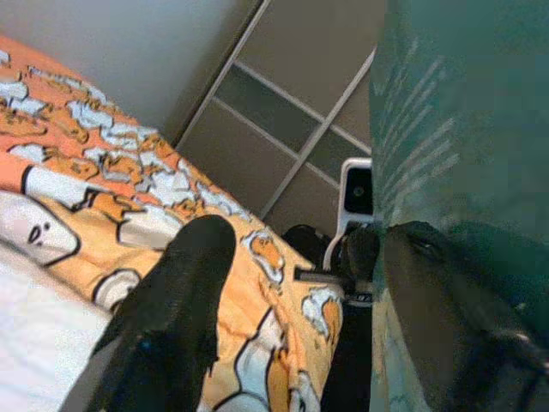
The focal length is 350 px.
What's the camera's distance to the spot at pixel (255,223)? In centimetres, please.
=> 102.4
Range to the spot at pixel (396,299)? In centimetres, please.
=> 8.9
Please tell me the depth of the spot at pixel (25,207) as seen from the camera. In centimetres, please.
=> 43.8
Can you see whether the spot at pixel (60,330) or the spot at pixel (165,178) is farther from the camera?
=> spot at pixel (165,178)
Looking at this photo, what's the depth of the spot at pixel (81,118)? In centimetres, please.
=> 89.3
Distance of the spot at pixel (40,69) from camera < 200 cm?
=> yes
